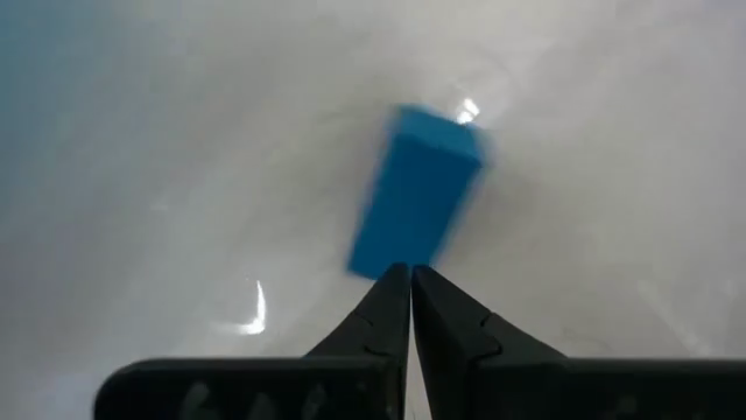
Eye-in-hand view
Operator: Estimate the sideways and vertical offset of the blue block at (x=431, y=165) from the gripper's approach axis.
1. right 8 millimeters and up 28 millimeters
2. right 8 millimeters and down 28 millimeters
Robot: 1
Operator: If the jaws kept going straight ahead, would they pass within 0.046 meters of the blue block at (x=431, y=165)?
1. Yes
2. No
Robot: 1
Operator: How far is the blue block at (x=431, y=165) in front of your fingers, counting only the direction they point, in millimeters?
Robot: 24 millimeters
